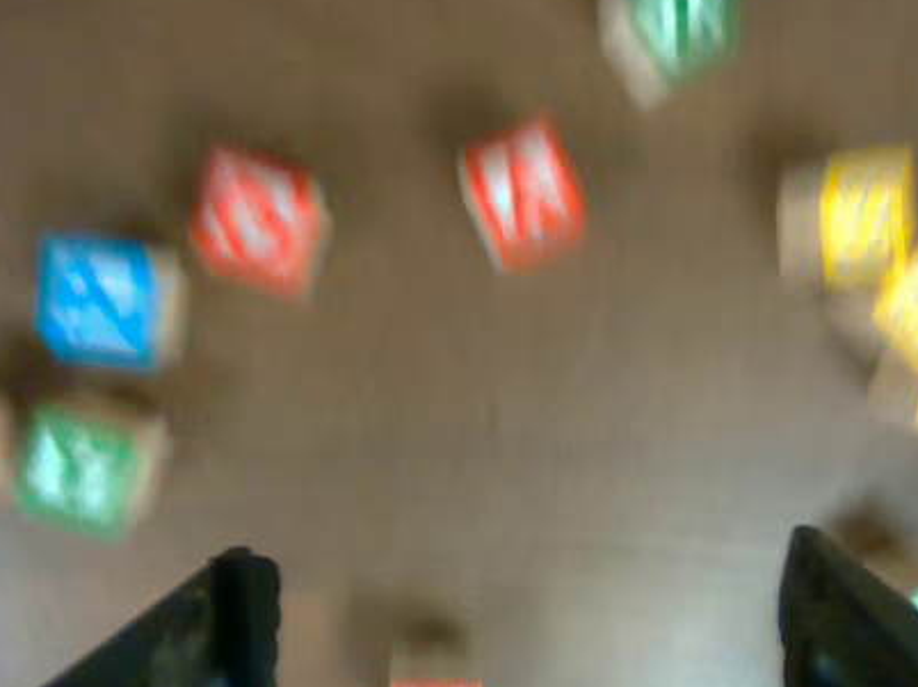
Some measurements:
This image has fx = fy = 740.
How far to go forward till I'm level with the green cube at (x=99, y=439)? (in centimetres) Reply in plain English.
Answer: Depth-wise, along the approach, the green cube at (x=99, y=439) lies in front of the fingers by 11.4 centimetres.
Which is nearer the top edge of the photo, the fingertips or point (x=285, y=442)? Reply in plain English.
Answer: Point (x=285, y=442) is closer to the top edge than the fingertips.
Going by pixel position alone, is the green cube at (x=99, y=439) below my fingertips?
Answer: No.
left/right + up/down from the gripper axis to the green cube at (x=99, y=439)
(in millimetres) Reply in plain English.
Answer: The in-plane displacement from the gripper axis to the green cube at (x=99, y=439) amounts to 121 millimetres left and 57 millimetres down.
